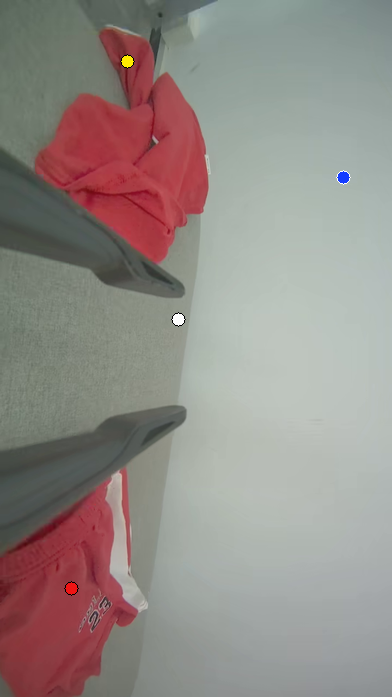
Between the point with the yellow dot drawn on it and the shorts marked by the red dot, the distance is 51.0 cm.
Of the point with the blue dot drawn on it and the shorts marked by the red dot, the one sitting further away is the point with the blue dot drawn on it.
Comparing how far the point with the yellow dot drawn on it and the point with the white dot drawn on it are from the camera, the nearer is the point with the yellow dot drawn on it.
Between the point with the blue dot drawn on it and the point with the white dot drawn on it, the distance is 46.5 cm.
